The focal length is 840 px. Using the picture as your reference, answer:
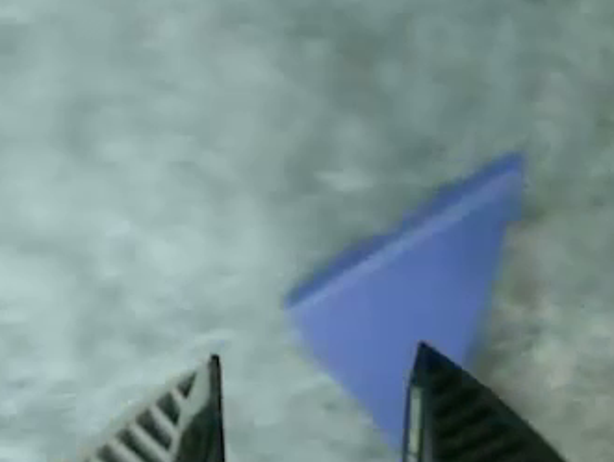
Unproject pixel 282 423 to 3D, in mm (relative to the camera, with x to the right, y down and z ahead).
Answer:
(-5, 39, 165)

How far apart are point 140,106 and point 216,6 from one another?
2.0 centimetres

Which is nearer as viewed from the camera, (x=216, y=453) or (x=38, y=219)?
(x=216, y=453)

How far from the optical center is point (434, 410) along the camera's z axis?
4.34 inches

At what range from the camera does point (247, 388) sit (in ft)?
0.531

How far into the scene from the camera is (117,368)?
0.521ft

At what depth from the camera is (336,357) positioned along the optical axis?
154 mm

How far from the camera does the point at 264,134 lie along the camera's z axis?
5.51 inches

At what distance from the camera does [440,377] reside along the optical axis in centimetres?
11.8

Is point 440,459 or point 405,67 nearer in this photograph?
point 440,459

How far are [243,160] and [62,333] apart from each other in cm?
4.8

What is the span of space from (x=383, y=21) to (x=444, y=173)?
28 millimetres

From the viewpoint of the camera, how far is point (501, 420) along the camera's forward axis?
0.352 ft

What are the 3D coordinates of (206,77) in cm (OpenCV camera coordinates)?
(-1.6, -2.4, 13.5)

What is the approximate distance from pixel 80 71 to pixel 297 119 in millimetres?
35

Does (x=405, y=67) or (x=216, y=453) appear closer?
(x=216, y=453)

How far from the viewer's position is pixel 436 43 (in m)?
0.136

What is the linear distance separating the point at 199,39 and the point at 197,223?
0.031m

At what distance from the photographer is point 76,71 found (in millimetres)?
134

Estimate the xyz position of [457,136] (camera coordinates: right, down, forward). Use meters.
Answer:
(0.025, -0.016, 0.142)

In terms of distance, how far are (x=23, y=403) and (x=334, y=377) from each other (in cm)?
6.1
